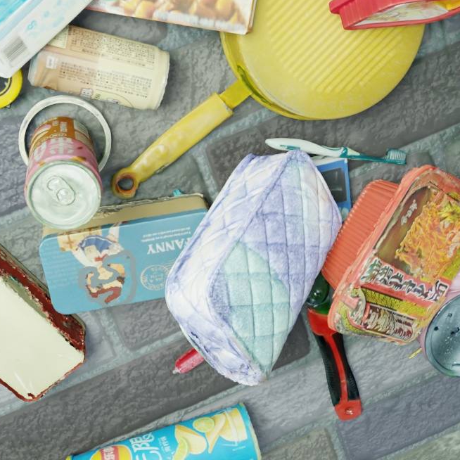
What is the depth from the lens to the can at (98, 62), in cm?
57.1
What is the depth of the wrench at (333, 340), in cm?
73.7
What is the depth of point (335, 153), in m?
0.634
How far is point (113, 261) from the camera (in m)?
0.603
